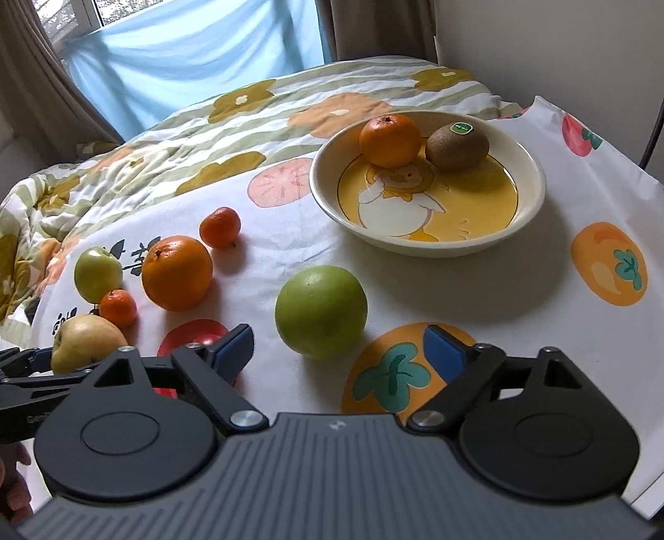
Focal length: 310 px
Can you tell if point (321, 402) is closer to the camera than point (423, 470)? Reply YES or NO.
NO
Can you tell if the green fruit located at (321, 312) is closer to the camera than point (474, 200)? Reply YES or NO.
YES
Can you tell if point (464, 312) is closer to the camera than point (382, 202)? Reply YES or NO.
YES
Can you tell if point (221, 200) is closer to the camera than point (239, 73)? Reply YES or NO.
YES
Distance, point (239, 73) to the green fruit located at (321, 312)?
roughly 155.6cm
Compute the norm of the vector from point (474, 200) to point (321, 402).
roughly 19.6cm
